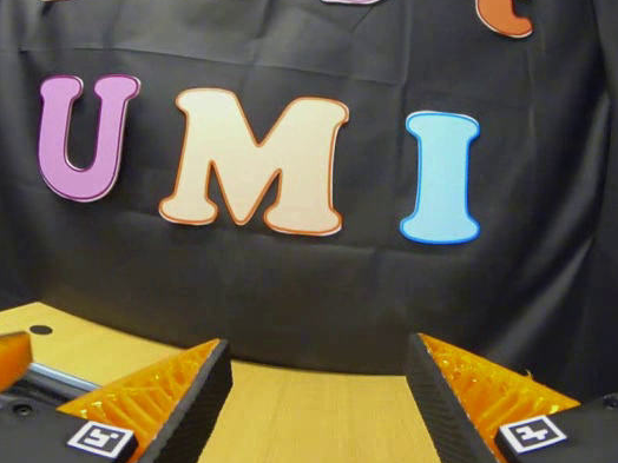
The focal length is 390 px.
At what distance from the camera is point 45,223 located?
2.536 feet

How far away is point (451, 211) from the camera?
0.79 meters

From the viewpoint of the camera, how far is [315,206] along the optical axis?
791 millimetres

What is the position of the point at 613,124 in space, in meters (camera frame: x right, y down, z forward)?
(0.833, -0.290, 0.737)

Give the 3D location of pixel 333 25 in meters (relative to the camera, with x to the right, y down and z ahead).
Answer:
(0.056, -0.556, 0.774)

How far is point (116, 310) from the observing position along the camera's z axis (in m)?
0.82

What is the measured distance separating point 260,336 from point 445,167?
596mm

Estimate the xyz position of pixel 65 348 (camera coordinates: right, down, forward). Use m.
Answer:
(-0.542, 0.323, 0.685)

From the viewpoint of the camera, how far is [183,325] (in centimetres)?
82.4

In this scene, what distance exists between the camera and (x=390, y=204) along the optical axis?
79.4 cm

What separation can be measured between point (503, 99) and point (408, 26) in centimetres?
31.4

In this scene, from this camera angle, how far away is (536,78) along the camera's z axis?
76.7 cm

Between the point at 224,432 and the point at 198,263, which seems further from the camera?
the point at 198,263

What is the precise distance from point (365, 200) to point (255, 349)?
457 millimetres

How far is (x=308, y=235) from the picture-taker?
795 millimetres

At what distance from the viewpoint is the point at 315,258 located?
2.617 ft

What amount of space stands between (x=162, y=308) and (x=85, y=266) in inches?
8.64

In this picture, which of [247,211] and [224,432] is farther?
[247,211]

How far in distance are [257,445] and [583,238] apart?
0.93 metres

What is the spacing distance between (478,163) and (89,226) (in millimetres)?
916
